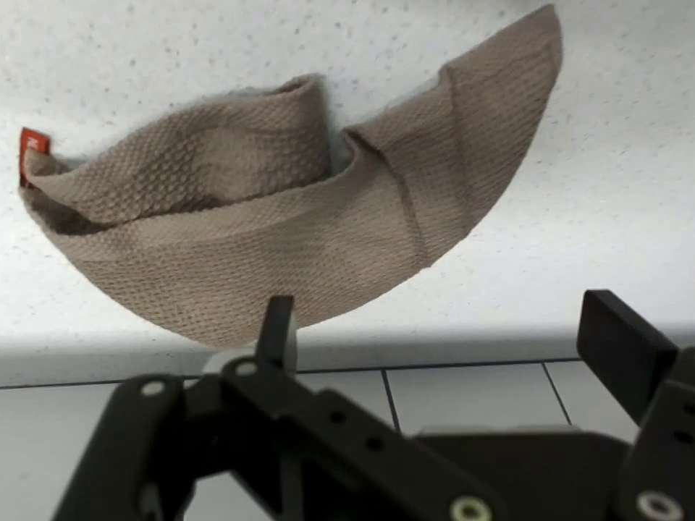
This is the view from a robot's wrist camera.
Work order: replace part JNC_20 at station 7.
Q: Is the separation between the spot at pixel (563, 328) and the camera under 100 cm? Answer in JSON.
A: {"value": true}
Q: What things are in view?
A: A brown cloth with a small red tag, a speckled white surface, pale panels with dark seams, and a black gripper.
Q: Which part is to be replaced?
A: The part to be replaced is JNC_20.
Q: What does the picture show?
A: A black gripper is held near a crumpled brown textured cloth lying on a speckled white surface.
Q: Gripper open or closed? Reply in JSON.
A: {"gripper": "open"}
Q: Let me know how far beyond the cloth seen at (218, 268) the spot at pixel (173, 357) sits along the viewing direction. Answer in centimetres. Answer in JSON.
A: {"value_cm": 11.4}
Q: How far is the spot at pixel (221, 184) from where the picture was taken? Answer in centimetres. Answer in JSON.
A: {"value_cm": 28.8}
